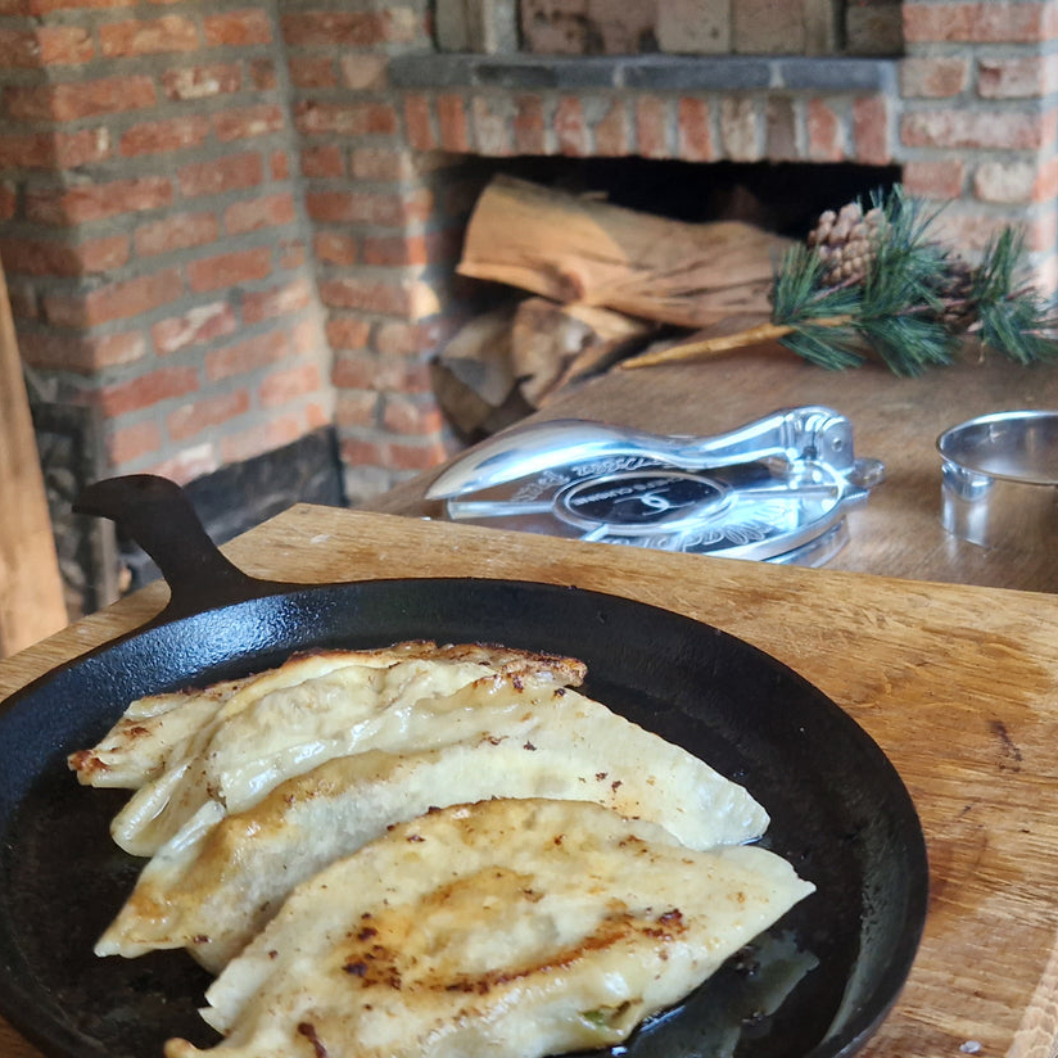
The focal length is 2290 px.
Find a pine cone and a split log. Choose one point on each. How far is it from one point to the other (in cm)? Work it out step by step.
Pine cone: at (848, 243), depth ≈ 150.1 cm
Split log: at (618, 256), depth ≈ 182.1 cm
Difference across the image ≈ 16.8 cm
Depth difference = 182.1 − 150.1 = 32.0 cm
Distance = √(difference across the image² + depth difference²) = √(16.8² + 32.0²) = 36.1 cm
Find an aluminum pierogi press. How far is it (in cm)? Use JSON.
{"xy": [670, 484], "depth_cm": 120.6}
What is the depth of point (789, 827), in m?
0.882
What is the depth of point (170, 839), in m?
0.873
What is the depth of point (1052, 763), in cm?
92.8
